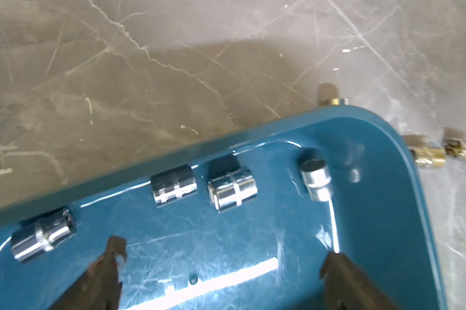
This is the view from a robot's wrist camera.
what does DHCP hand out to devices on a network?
IP addresses
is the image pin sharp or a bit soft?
A bit soft
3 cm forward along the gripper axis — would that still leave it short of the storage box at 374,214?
yep
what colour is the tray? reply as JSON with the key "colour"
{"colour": "blue"}
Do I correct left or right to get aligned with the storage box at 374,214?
From the hand's current position, the storage box at 374,214 is to the right.
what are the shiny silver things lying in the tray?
They look like small cylindrical metal parts, possibly fittings or connectors.
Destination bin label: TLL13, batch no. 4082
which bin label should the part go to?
The part should go to the bin labelled TLL13.
